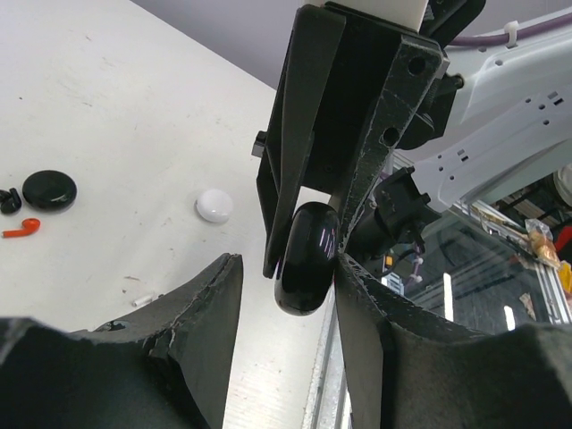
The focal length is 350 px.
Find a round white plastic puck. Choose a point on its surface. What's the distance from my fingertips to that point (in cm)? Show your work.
Where the fingertips would meet: pixel (286, 260), depth ≈ 14.9 cm
Round white plastic puck: pixel (213, 203), depth ≈ 46.8 cm
Ahead = object depth − fingertip depth = 46.8 − 14.9 = 31.9 cm
Right of the fingertips ≈ -9.8 cm
Down from the fingertips ≈ -3.8 cm
Distance = √(ahead² + right² + down²) = √(31.9² + (-9.8)² + (-3.8)²) = 33.6 cm
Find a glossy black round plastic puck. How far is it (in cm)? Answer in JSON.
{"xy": [50, 191], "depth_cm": 36.9}
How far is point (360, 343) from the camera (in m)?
0.09
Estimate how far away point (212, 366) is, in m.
0.10
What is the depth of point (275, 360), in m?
0.40
